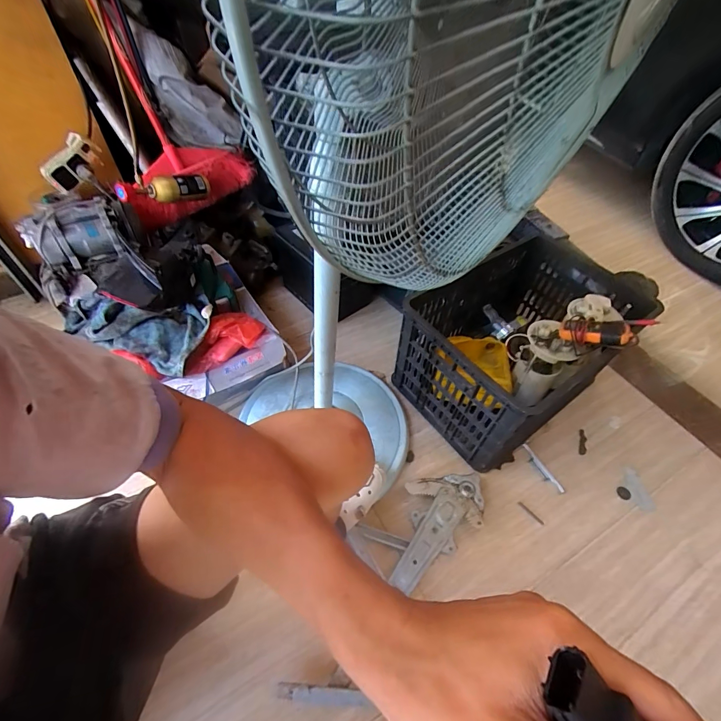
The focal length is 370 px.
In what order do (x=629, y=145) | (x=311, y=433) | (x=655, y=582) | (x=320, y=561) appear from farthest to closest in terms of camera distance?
(x=629, y=145)
(x=655, y=582)
(x=311, y=433)
(x=320, y=561)

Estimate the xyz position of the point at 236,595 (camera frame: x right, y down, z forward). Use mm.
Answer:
(-213, 404, 640)

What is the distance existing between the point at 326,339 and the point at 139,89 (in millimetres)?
647

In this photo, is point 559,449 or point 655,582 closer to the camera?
point 655,582

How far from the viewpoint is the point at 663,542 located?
0.729 meters

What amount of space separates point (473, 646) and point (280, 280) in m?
1.054

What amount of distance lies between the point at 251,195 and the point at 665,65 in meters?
1.299

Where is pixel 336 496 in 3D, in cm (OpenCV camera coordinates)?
(-2.0, 11.2, 30.7)

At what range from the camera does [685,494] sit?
0.790 metres

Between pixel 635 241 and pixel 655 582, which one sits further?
pixel 635 241

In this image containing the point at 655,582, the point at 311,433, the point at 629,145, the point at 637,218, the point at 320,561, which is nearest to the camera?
the point at 320,561

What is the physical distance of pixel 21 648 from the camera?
317mm

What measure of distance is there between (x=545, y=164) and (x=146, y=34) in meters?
0.854

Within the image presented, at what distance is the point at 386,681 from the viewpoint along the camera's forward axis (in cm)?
15.7

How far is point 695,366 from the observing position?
3.354 ft

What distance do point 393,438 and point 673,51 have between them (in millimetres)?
1390

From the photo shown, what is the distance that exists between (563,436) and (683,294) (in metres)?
0.787

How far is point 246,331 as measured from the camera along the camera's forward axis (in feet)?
2.695

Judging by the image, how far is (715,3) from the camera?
977 mm

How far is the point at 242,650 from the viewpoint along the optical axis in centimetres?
60.2

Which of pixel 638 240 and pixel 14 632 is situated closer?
pixel 14 632

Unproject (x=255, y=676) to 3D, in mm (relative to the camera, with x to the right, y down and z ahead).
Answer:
(-164, 495, 581)

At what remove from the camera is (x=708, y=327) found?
1.123 m
